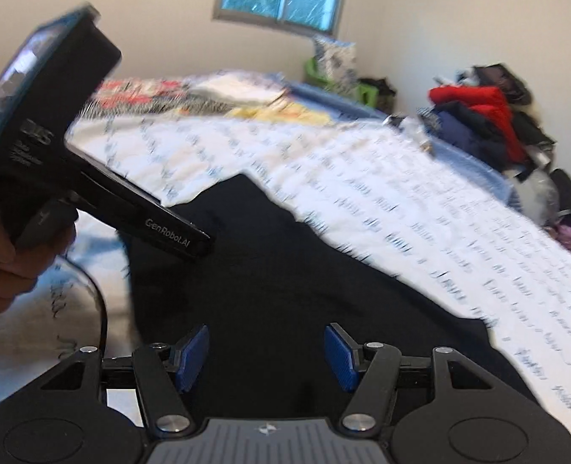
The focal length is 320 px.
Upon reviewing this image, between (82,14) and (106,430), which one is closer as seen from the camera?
(106,430)

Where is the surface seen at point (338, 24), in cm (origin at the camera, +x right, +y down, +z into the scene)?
(48.5, -181.5, 230.4)

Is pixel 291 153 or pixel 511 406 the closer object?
pixel 511 406

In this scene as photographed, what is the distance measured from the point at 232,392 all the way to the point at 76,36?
18.4 centimetres

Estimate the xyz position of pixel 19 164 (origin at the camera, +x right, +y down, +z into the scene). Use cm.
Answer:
(-11.6, -3.3, 10.0)

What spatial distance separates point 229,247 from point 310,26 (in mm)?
2656

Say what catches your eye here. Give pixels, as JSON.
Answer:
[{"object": "pants", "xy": [313, 293]}]

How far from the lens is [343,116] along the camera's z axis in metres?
1.276

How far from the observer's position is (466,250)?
1.267 ft

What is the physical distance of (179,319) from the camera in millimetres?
175

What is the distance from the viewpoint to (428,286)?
0.300 meters

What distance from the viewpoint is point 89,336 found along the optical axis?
0.538 ft

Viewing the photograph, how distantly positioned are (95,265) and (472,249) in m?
0.453

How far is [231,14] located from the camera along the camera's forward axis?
1829 mm

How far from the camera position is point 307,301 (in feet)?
0.661

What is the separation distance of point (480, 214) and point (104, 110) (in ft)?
3.128

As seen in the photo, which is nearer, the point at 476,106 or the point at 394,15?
the point at 476,106

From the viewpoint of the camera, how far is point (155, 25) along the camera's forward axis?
1.577 metres
